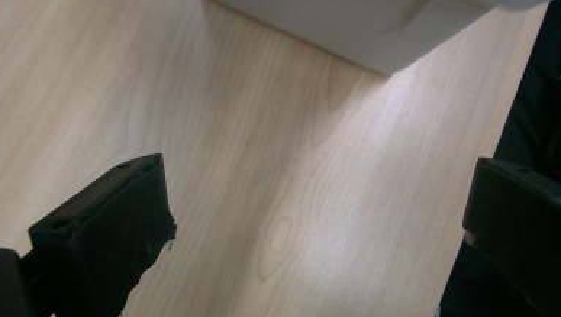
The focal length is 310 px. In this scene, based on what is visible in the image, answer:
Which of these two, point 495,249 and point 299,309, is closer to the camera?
point 495,249

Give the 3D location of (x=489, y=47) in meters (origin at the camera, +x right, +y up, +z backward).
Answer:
(0.162, 0.087, -0.239)

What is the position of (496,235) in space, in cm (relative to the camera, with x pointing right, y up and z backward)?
(5.7, -2.0, -8.1)

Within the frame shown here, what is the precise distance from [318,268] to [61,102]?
0.21 metres

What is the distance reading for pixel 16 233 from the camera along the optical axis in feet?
0.68

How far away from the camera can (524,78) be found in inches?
10.42

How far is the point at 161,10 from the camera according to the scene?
22.2 cm

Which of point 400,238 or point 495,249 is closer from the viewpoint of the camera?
point 495,249

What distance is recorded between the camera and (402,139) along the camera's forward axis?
22.8cm

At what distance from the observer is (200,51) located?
0.729 ft

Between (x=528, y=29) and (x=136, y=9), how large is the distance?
298 millimetres

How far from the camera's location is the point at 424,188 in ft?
0.74

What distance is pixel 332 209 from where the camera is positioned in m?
0.22

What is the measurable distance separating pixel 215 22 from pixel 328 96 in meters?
0.10

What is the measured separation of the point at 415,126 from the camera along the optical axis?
229 mm

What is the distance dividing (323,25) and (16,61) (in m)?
0.21

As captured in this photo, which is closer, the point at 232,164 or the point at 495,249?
the point at 495,249
